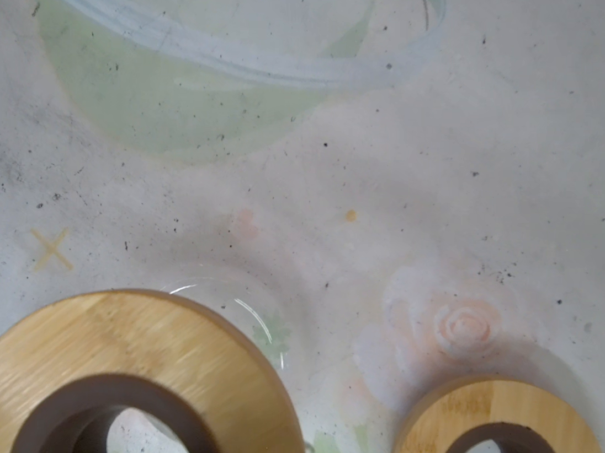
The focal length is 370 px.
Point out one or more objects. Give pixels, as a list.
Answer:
- large wooden ring [138, 346]

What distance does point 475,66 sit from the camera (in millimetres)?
229

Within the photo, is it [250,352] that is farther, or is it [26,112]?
[26,112]

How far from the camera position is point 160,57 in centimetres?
22.2

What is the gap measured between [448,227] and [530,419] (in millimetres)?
98

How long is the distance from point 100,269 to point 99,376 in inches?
5.54

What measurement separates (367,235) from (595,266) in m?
0.122

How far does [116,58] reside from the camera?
0.724ft

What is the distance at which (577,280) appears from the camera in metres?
0.219

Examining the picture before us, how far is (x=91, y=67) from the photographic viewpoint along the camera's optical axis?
0.219m

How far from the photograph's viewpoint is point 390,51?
228 mm

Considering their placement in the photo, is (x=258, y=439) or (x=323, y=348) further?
(x=323, y=348)

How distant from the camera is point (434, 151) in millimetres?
223

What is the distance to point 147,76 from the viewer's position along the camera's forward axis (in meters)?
0.220

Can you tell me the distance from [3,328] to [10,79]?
141 mm

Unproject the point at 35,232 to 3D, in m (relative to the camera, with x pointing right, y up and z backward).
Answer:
(-0.162, -0.003, -0.208)

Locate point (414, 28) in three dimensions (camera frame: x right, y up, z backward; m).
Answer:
(0.059, 0.099, -0.230)
